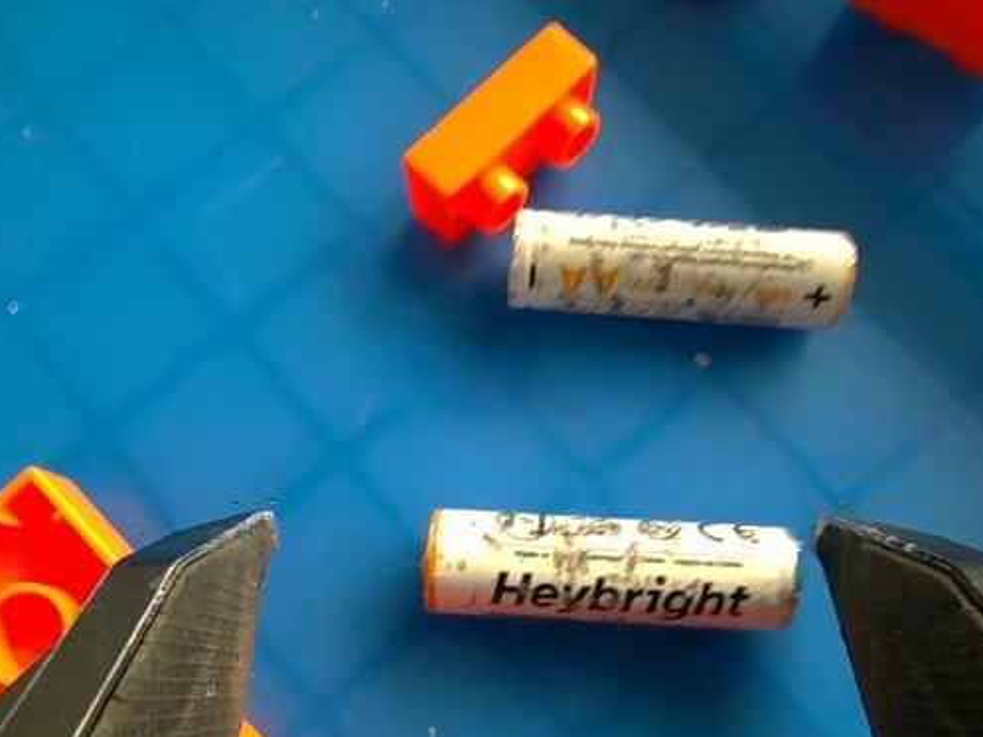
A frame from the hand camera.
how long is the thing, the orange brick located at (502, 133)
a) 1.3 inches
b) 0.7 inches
a
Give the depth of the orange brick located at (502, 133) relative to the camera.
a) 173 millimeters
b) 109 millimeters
b
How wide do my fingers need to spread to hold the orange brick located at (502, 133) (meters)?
0.015 meters
